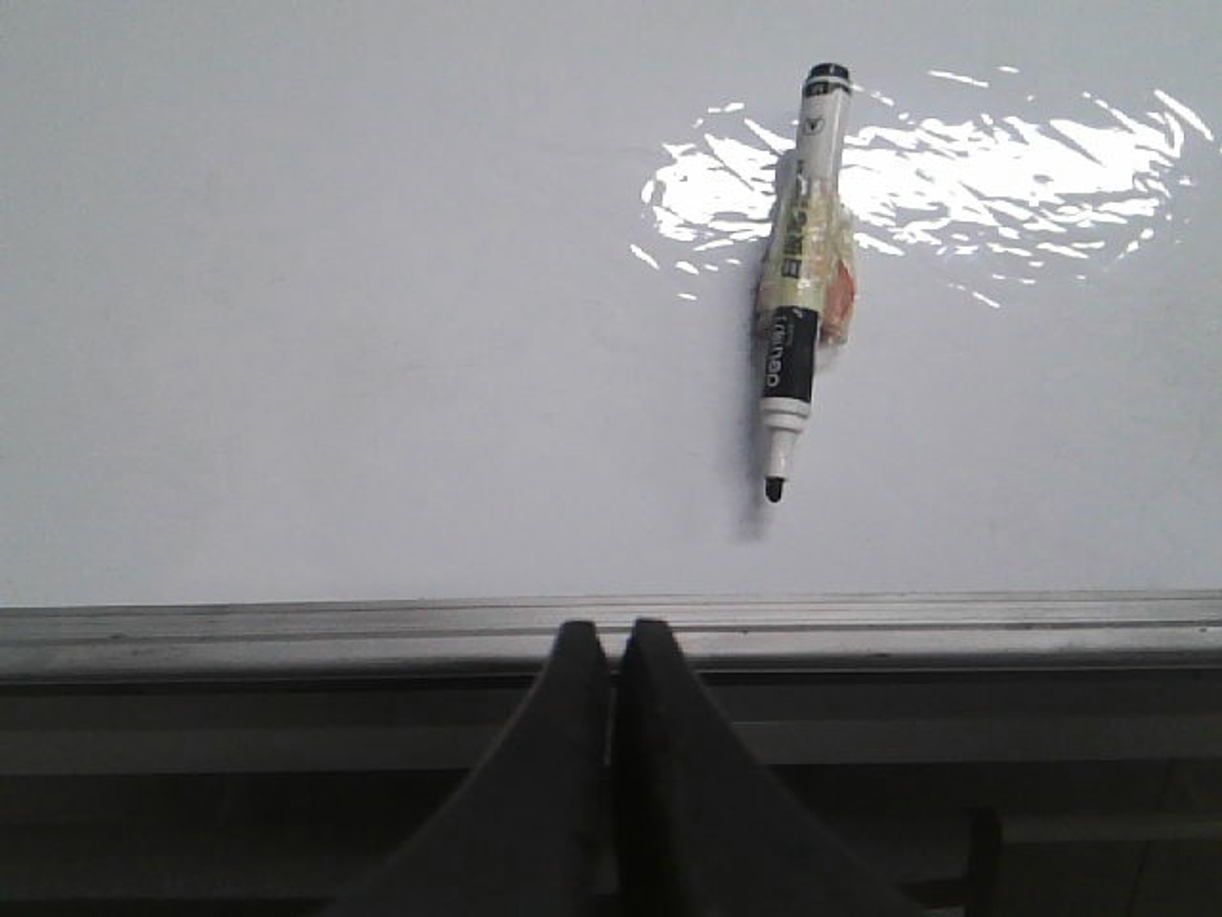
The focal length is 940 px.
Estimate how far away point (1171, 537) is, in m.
0.287
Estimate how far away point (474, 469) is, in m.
0.288
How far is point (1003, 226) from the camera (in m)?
0.310
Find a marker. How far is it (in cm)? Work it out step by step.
Location: (799, 266)
Edge pixels: (765, 445), (841, 65)
Span in the image = √((841 - 765)² + (445 - 65)²) = 388 px
Physical span ≈ 11.8 cm
Distance = focal length × physical span / span in the image = 940 × 11.8 / 388 = 28.6 cm
